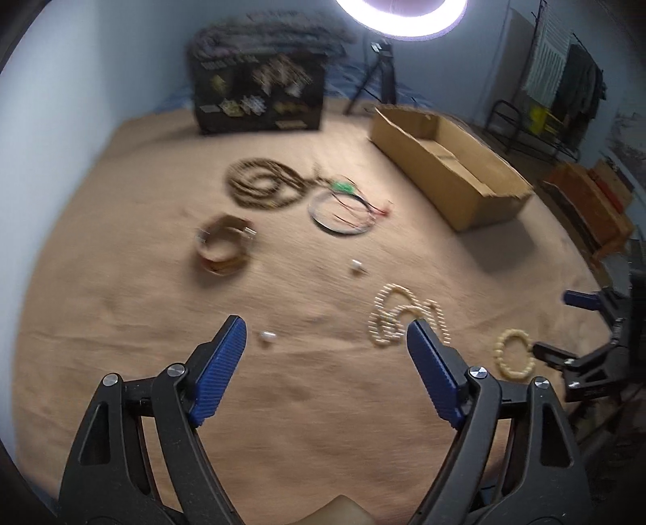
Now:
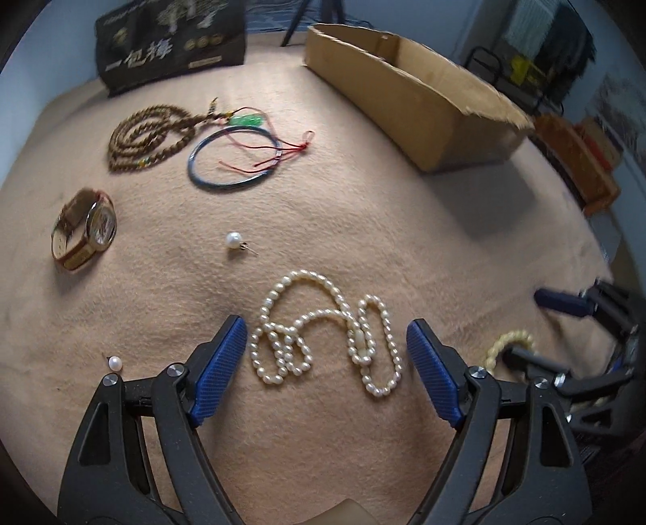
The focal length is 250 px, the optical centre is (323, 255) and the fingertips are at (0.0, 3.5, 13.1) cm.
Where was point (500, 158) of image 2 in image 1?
[509, 218]
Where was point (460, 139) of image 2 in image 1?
[481, 210]
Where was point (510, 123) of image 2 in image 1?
[512, 196]
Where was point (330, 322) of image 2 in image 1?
[410, 312]
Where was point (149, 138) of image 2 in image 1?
[273, 187]
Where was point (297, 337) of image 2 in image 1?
[394, 319]
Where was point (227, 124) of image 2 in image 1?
[329, 186]
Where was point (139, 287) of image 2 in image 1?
[288, 289]
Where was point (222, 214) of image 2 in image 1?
[343, 249]
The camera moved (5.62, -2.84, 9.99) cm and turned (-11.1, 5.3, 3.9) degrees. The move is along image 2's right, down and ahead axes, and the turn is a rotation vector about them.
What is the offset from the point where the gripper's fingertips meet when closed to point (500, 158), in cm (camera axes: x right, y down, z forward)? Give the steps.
In image 1: (509, 218)
Lens distortion: too large to triangulate
Depth ≈ 20.8 cm
Right of the camera ≈ 19.4 cm
Down from the camera ≈ -10.6 cm
From the fingertips = (right, down, depth) - fingertips = (19.4, -10.6, 20.8) - (0.0, 3.5, 13.1) = (19.4, -14.1, 7.7) cm
Between the fingers? no
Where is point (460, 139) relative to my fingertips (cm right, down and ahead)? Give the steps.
In image 1: (481, 210)
Lens distortion: too large to triangulate
Depth ≈ 14.4 cm
Right of the camera ≈ 9.7 cm
Down from the camera ≈ -8.2 cm
From the fingertips = (right, down, depth) - fingertips = (9.7, -8.2, 14.4) - (0.0, 3.5, 13.1) = (9.7, -11.7, 1.3) cm
Between the fingers? no
